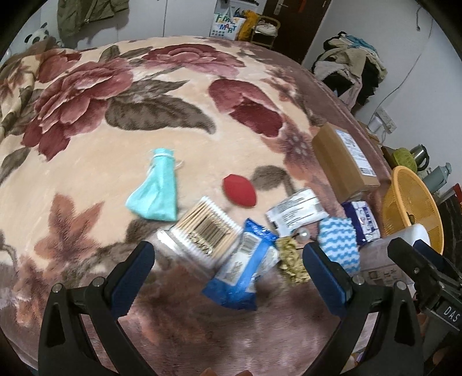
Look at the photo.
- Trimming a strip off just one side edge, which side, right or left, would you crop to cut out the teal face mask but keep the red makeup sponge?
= left
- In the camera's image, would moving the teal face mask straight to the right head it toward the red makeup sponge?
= yes
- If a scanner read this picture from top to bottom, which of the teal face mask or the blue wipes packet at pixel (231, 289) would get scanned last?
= the blue wipes packet
